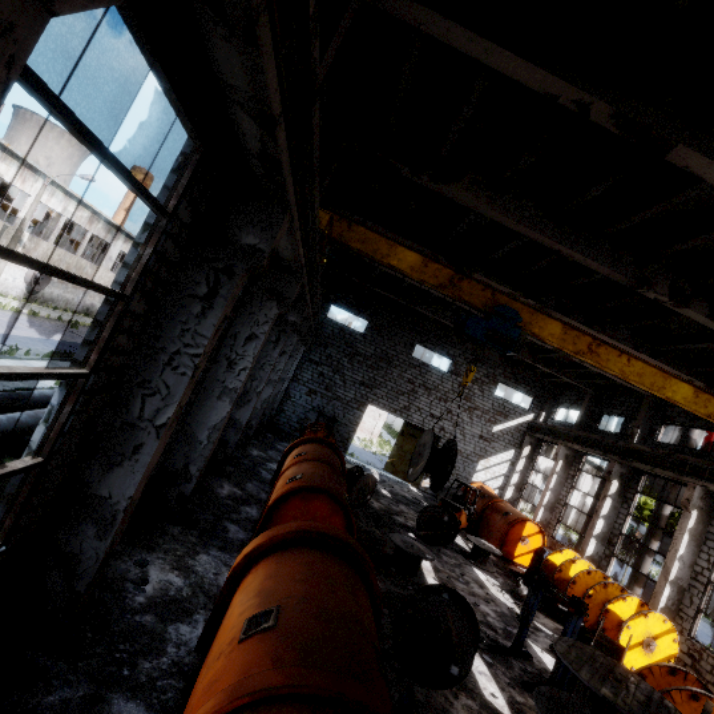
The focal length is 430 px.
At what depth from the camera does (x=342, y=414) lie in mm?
28449

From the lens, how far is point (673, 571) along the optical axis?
15642 millimetres

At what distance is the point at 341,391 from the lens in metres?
28.5

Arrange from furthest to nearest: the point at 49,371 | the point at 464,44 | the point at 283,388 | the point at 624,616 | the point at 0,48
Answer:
the point at 283,388, the point at 624,616, the point at 464,44, the point at 49,371, the point at 0,48

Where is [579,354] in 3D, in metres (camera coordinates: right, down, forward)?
(6.47, -0.09, 12.21)

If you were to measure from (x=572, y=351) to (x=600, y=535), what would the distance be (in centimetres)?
1275

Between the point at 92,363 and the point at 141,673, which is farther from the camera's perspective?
the point at 141,673

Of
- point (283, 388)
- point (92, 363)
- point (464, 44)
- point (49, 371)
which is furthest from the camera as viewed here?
point (283, 388)

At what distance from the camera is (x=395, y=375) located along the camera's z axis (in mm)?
28830

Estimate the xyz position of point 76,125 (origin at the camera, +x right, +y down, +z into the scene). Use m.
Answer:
(-2.05, -1.70, 3.14)

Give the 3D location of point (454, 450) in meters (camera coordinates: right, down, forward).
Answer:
(2.67, 2.53, 11.61)

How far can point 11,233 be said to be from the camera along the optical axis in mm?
31994

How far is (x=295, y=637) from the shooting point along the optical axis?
4242mm

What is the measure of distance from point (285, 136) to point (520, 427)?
2875 cm

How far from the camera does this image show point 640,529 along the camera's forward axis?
200 feet

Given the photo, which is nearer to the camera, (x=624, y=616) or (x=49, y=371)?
(x=49, y=371)

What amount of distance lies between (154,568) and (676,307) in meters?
13.9

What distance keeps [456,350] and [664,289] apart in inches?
717

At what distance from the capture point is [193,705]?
13.6 feet

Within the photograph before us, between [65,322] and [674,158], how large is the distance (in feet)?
134

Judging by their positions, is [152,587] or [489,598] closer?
[152,587]

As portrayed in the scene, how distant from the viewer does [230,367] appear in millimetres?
10121

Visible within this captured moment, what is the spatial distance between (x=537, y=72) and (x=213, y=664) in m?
8.88
